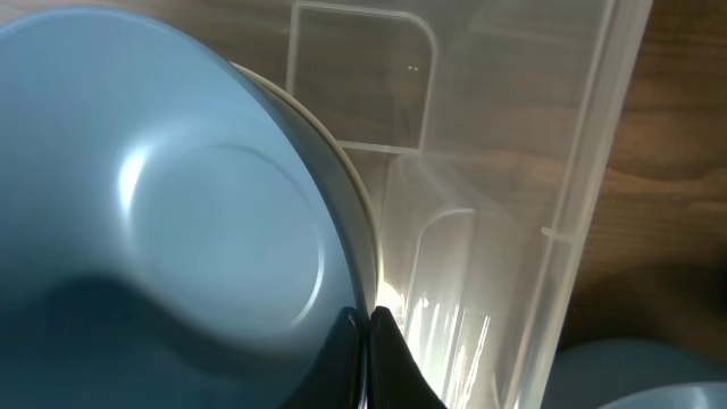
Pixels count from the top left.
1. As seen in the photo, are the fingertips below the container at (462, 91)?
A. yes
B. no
A.
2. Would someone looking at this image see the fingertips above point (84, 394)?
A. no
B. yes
B.
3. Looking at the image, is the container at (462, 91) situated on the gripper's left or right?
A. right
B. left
A.
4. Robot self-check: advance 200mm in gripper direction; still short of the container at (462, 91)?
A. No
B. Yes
A.
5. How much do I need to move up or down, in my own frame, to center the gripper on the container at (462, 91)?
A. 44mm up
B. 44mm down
A.
